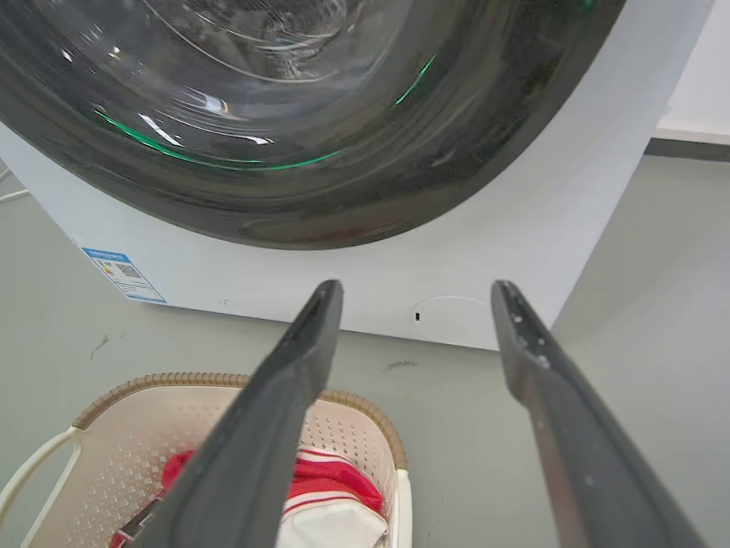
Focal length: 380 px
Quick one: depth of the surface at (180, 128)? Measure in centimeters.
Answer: The depth is 33.5 centimeters.
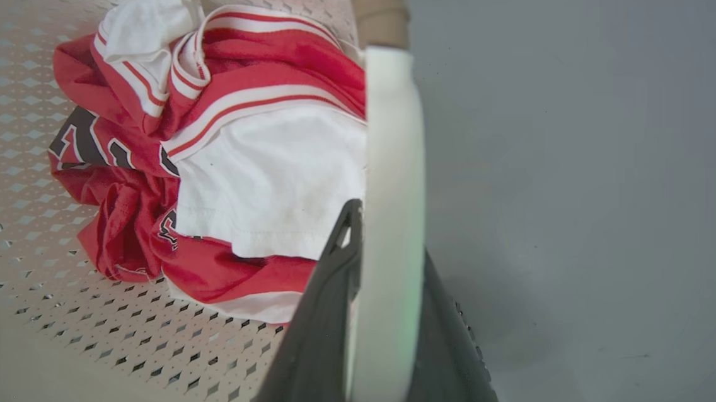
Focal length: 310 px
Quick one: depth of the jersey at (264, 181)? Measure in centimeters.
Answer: The depth is 21.1 centimeters.
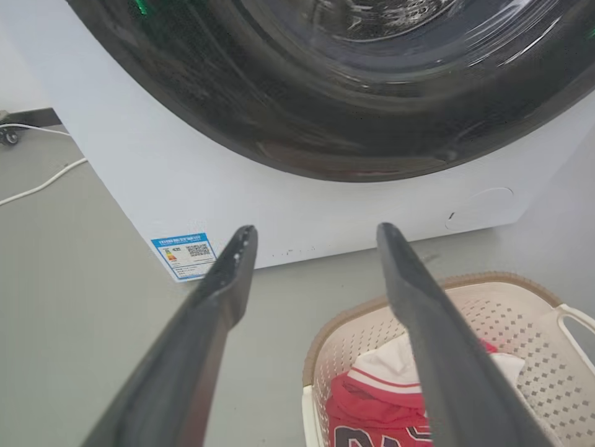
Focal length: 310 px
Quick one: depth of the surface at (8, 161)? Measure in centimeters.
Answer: The depth is 83.1 centimeters.
